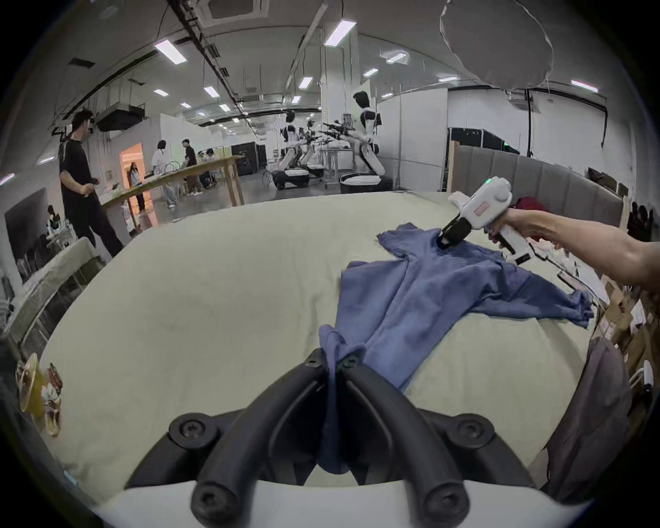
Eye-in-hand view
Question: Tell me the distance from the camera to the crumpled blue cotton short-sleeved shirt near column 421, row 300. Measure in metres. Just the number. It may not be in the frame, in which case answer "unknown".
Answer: 0.267

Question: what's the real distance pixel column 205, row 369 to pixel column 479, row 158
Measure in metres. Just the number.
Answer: 1.446

